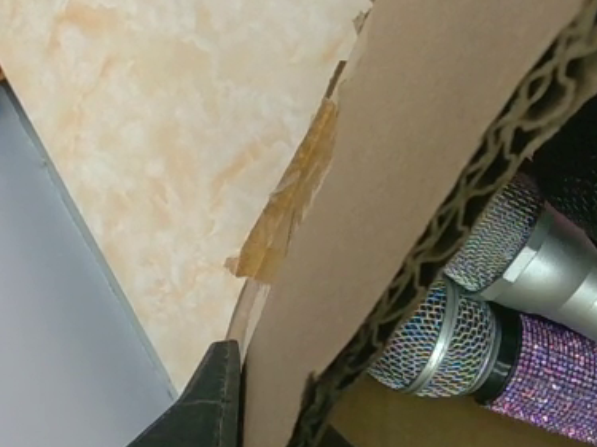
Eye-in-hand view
Which is the more distant of the spot at column 67, row 223 and the spot at column 174, row 193?
Answer:
My answer is the spot at column 67, row 223.
Which is the more distant of the spot at column 18, row 406 and the spot at column 11, row 51?
Answer:
My answer is the spot at column 11, row 51.
Tell me the distance from the camera to the spot at column 13, row 357. Roughly is fine.
Answer:
About 50 cm.
Quick check: how far is the spot at column 174, row 193 from the spot at column 13, row 357? Roughly is fine.
Answer:
I'd say 17 cm.
Depth to the spot at column 136, row 70, please. Roughly is fine.
Answer:
50 cm from the camera.
What's the camera's distance to the spot at column 51, row 23? Roughly is fine.
Answer:
I'd say 53 cm.
